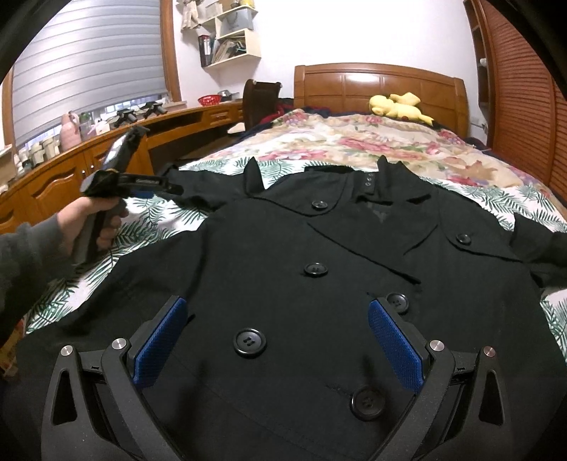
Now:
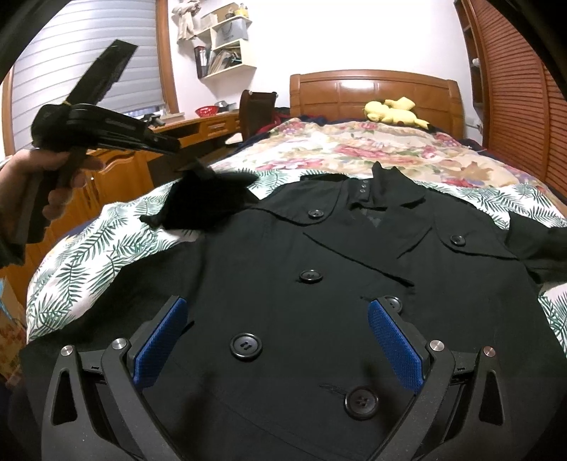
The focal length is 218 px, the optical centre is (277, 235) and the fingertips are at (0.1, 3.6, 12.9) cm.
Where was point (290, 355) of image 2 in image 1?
[295, 352]
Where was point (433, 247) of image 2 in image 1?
[439, 245]
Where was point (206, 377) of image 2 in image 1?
[207, 374]
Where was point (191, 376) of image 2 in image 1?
[192, 373]
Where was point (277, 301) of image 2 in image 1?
[281, 295]
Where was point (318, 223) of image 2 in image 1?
[322, 214]
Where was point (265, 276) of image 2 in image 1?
[268, 268]
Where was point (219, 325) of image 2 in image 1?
[221, 319]
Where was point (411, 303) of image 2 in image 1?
[417, 301]
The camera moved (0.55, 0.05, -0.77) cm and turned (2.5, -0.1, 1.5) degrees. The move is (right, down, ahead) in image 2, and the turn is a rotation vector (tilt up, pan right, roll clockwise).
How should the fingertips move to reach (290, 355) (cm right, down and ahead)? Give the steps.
In image 1: (295, 352)
Lens distortion: too large to triangulate
Depth ~ 13.9 cm
Right of the camera ~ 0.9 cm
Down from the camera ~ 8.5 cm
Offset = (right, down, depth) - fingertips = (0.9, 8.5, 13.9) - (0.1, 3.6, 12.9) = (0.8, 4.9, 1.0) cm
Would closing now pinch that exact spot? no
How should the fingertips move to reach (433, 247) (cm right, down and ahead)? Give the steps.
In image 1: (439, 245)
Lens distortion: too large to triangulate
Depth ~ 22.4 cm
Right of the camera ~ 19.7 cm
Down from the camera ~ 1.6 cm
Offset = (right, down, depth) - fingertips = (19.7, 1.6, 22.4) - (0.1, 3.6, 12.9) = (19.6, -2.0, 9.5) cm
Would closing now pinch that exact spot? no
